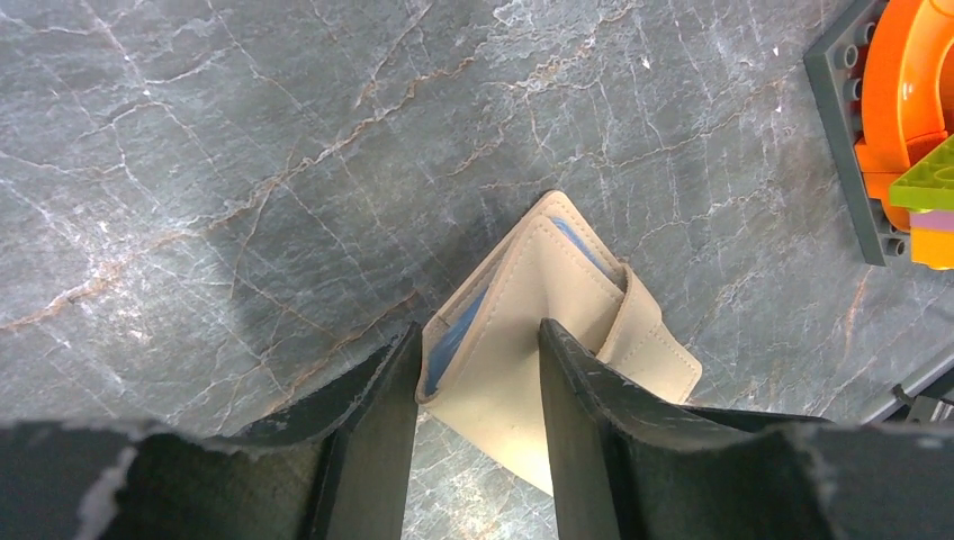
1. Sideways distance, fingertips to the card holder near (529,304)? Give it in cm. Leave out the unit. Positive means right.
1.5
